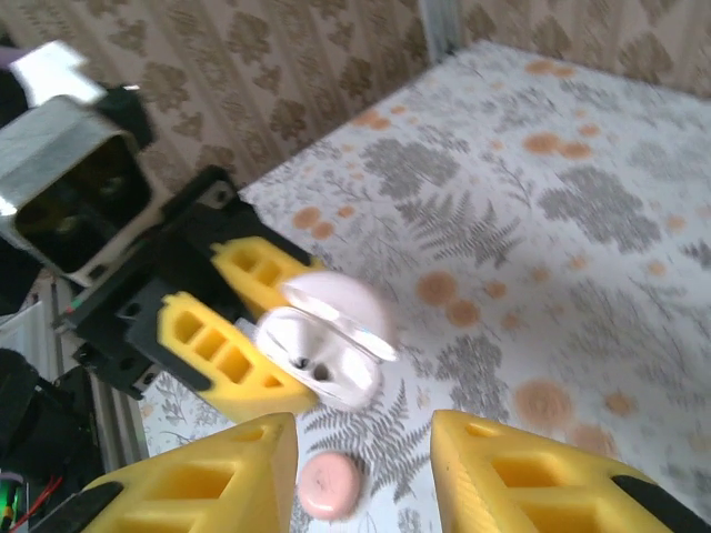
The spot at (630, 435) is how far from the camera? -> Around 30.3 cm.
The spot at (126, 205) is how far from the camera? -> Around 14.9 cm.
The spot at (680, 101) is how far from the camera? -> Around 49.6 cm.
